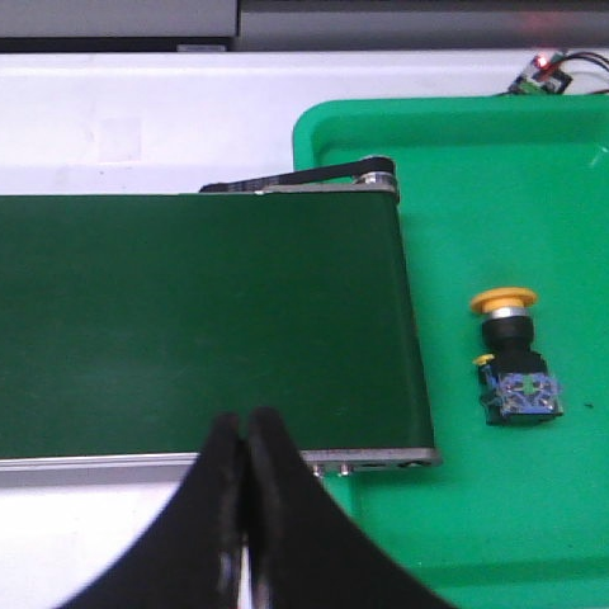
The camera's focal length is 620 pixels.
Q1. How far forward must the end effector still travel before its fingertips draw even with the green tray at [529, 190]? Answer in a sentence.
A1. Along the gripper's pointing direction, the green tray at [529, 190] lies ahead of the fingertips by 351 millimetres.

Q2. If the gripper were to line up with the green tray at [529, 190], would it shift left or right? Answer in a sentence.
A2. From the hand's current position, the green tray at [529, 190] is to the right.

